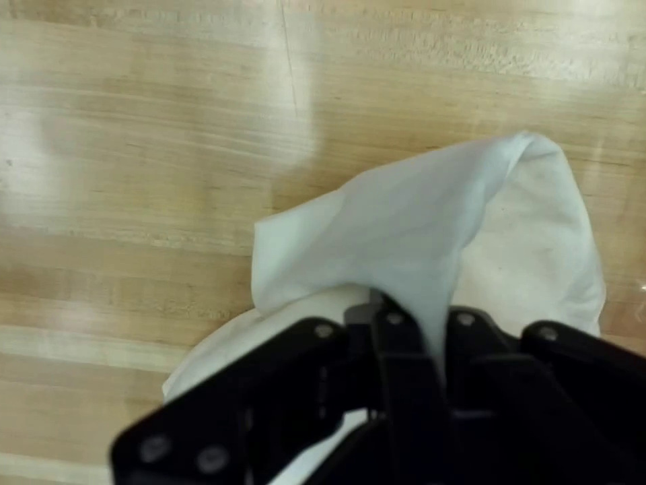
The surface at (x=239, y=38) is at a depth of 272 mm.
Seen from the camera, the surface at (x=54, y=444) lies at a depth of 404 mm.
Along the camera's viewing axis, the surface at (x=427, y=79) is 277 mm out.
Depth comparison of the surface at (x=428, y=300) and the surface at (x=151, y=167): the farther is the surface at (x=151, y=167).
